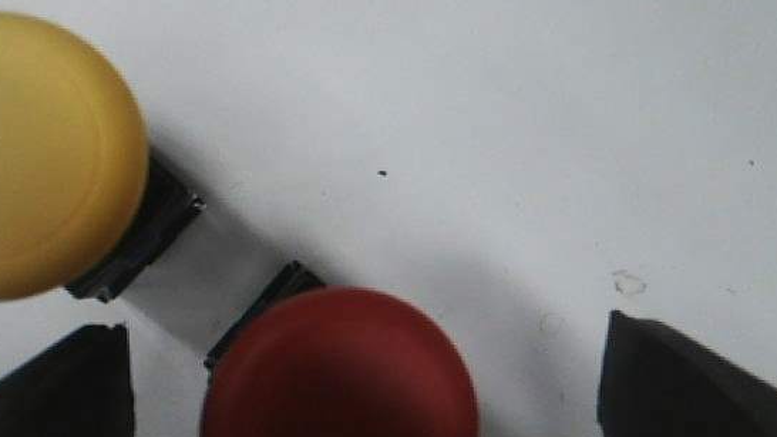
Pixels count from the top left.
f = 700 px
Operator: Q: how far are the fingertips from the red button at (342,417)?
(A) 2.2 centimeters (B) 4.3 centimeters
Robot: A
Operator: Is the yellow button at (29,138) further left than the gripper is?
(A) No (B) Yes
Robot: B
